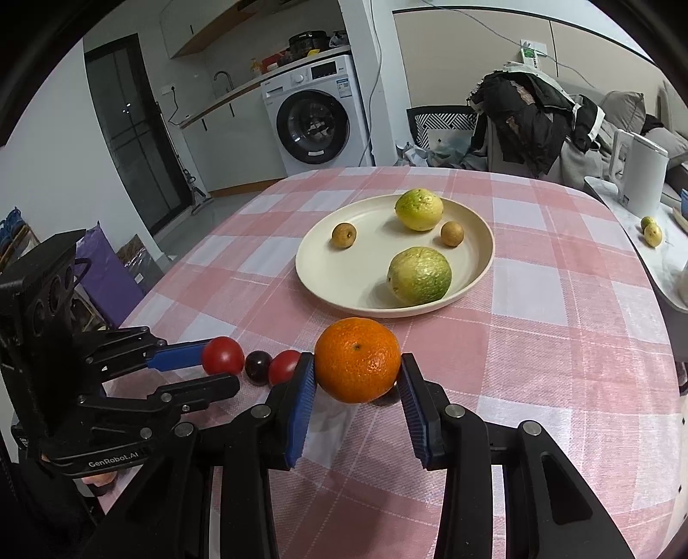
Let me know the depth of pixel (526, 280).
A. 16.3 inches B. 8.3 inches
B
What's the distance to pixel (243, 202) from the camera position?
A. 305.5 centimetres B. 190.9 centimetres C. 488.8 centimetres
B
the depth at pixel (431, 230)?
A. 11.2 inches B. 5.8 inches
A
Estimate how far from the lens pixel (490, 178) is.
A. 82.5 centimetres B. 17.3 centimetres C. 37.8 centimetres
C
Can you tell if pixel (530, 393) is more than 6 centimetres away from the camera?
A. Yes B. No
A
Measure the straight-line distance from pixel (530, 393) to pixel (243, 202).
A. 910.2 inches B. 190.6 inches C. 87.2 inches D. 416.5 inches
C
